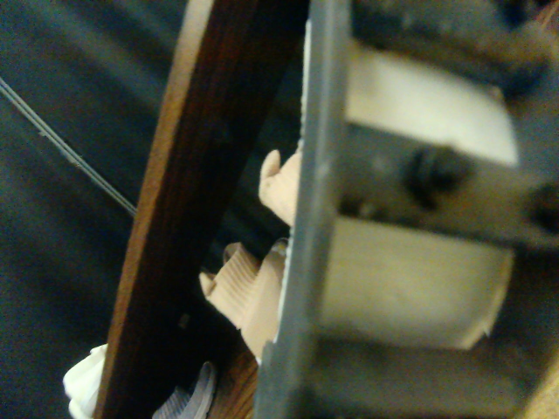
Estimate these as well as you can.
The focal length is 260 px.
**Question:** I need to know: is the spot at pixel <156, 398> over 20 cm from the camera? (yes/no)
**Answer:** Yes.

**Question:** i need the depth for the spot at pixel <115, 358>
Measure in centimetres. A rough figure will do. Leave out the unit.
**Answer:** 23

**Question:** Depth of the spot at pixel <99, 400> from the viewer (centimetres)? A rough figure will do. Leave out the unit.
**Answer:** 26

